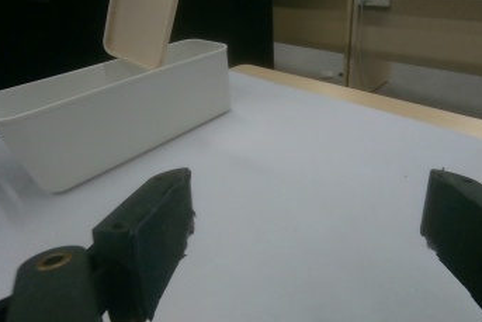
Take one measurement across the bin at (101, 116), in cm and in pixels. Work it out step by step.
Actual size: about 24.8 cm
Edge pixels: (8, 147), (228, 87)
Size in the image = sqrt((228 - 8)^2 + (147 - 87)^2) = 228 px
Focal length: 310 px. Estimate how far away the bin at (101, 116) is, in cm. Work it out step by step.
Distance from the camera = focal length * actual size / size in the image = 310 * 24.8 / 228 = 33.7 cm
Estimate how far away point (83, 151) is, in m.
0.319
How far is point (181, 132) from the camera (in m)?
0.402
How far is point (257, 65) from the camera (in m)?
1.336
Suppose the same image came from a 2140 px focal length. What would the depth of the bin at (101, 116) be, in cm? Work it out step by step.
Distance from the camera = focal length * actual size / size in the image = 2140 * 24.8 / 228 = 232.8 cm
